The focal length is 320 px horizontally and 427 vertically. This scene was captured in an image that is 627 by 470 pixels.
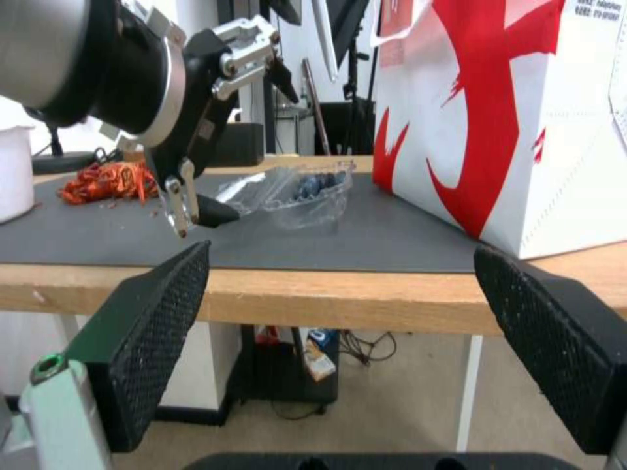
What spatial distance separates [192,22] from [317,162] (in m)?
0.512

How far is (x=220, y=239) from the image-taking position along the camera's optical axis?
1.143 ft

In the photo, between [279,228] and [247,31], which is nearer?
[247,31]

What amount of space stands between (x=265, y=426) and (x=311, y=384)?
20.5 centimetres

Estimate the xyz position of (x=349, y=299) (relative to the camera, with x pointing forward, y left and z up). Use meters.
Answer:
(0.243, -0.026, -0.036)

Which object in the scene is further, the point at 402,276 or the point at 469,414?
the point at 469,414

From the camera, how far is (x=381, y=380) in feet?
4.347

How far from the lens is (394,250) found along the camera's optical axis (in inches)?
12.27

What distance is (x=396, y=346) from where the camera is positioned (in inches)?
58.83

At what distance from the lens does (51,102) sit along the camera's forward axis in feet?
0.508

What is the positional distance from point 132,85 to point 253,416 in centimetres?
117.3

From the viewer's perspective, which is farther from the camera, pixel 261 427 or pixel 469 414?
pixel 261 427

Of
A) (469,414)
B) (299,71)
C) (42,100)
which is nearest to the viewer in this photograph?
(42,100)

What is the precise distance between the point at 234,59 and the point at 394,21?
10.08 inches

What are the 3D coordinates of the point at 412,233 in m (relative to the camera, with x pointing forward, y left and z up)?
(0.352, -0.108, 0.003)

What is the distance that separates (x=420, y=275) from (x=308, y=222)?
0.149 m

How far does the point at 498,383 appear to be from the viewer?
1.282 metres

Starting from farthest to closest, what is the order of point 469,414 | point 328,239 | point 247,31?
point 469,414, point 328,239, point 247,31

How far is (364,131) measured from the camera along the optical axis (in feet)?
6.759

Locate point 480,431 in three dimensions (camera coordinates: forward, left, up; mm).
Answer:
(1103, -579, -513)

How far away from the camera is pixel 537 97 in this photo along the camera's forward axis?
0.831 feet

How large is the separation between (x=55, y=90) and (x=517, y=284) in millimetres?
204

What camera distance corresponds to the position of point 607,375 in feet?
0.215
